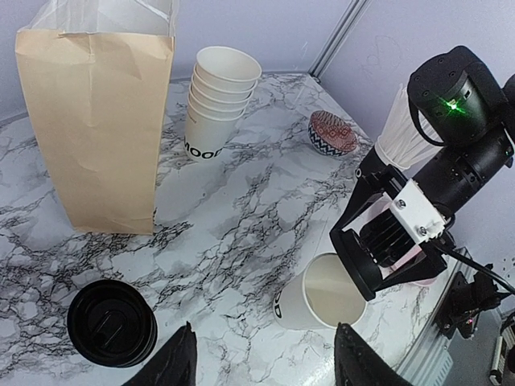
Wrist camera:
find the forward offset of the lid at [351, 260] from the fingertips along the gripper's axis
Approx. 13.0 centimeters

Ignoring left-right and up-down, how far ahead of the fingers along the gripper's pointing direction is the cup at [319, 293]?
Approx. 18.1 centimeters

Should the end effector go left or right so it's aligned with the cup at [319, 293]?
Right

From the jaws, how far left or right is the lid at [351, 260]?
Right by 8.1 centimeters

